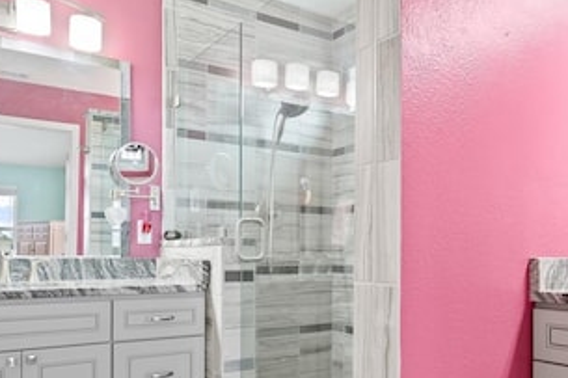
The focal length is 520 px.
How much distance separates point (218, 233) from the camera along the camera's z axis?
8.33 ft

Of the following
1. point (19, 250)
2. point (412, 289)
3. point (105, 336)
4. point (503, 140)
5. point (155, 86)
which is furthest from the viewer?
point (155, 86)

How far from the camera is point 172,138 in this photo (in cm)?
292

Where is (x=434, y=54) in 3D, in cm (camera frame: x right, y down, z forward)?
(40, -35, 148)

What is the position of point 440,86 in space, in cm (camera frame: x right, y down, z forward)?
(42, -27, 148)

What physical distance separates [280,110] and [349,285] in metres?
0.96

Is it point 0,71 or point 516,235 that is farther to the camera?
point 0,71

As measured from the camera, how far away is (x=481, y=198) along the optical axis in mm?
1552

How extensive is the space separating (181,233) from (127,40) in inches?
41.8

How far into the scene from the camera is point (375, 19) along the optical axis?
4.83 feet

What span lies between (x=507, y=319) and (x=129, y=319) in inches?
55.8

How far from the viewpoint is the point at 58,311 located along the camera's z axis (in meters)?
1.93

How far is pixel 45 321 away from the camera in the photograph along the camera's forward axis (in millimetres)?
1892

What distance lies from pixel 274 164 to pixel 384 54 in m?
1.35

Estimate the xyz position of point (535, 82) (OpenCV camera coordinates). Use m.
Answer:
(0.80, -0.33, 1.75)

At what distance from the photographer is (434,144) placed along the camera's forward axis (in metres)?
1.45

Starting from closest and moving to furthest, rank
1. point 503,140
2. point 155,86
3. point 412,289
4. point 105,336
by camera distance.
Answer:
1. point 412,289
2. point 503,140
3. point 105,336
4. point 155,86

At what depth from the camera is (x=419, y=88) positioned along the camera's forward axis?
1.43 meters

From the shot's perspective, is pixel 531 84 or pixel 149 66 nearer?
pixel 531 84

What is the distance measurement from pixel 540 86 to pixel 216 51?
5.53 feet

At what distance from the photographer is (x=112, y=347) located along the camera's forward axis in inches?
79.7

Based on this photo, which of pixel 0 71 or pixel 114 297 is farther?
pixel 0 71

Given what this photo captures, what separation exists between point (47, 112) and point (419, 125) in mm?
1951
